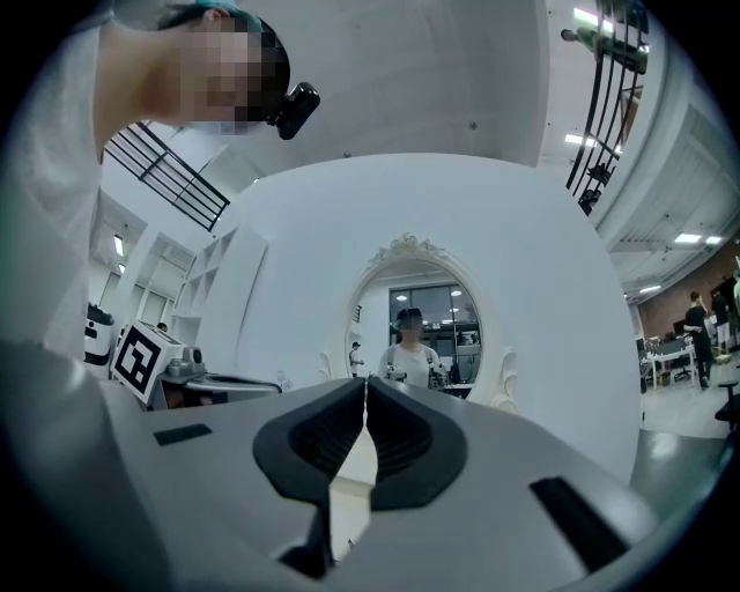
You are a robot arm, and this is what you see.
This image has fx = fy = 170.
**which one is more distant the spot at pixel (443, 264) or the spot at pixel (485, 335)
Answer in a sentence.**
Between the spot at pixel (443, 264) and the spot at pixel (485, 335), the one lying at greater depth is the spot at pixel (443, 264).

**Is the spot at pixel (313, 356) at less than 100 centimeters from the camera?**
yes

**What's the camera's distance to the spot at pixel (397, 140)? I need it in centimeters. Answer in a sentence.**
The camera sees the spot at pixel (397, 140) at a depth of 308.5 centimeters.

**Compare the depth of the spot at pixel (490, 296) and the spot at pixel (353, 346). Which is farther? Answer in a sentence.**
Comparing the spot at pixel (490, 296) with the spot at pixel (353, 346), the object at greater depth is the spot at pixel (353, 346).

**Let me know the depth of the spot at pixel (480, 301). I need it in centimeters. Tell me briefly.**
The depth of the spot at pixel (480, 301) is 47.3 centimeters.

